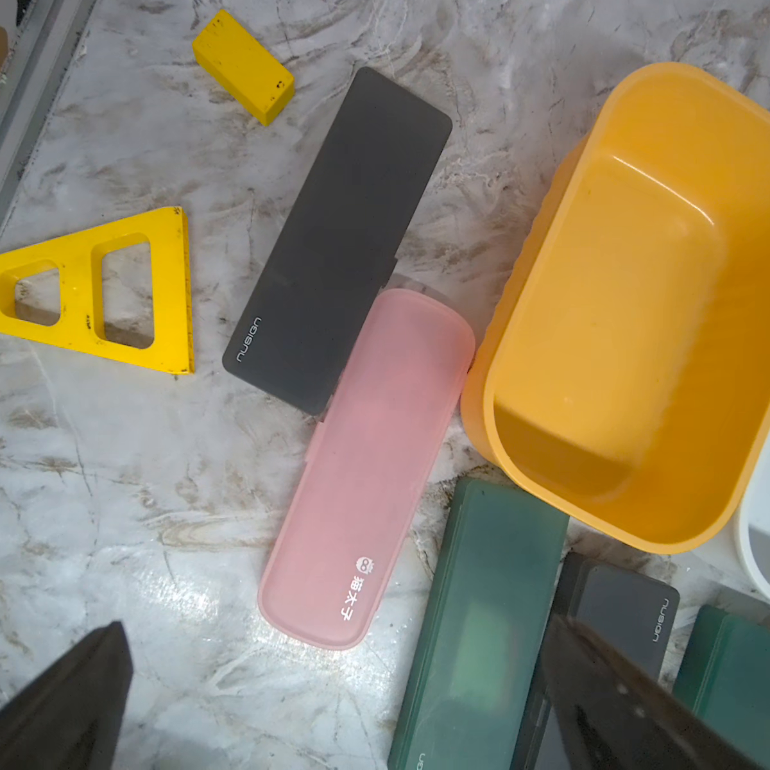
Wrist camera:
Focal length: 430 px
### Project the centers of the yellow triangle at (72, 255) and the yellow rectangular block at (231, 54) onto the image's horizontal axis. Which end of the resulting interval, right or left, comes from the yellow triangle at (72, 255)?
left

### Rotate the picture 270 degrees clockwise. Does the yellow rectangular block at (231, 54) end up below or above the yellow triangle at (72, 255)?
above

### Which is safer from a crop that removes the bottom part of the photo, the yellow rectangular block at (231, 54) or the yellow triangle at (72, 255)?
the yellow rectangular block

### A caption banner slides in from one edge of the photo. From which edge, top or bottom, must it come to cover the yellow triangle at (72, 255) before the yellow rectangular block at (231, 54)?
bottom

